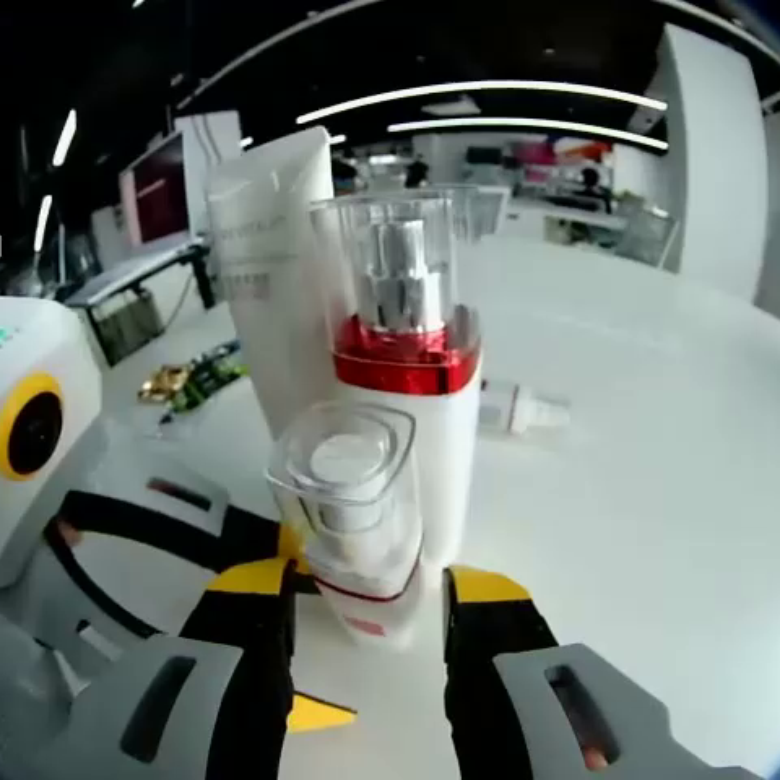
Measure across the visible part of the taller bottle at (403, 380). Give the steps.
Actual size ≈ 3.8 cm
Opposite edges: (338, 390), (479, 370)
Size in pixels = √((479 - 338)² + (390 - 370)²) = 142 px
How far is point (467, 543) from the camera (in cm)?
17.0
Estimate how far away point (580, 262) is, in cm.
63.0
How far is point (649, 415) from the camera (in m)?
0.23
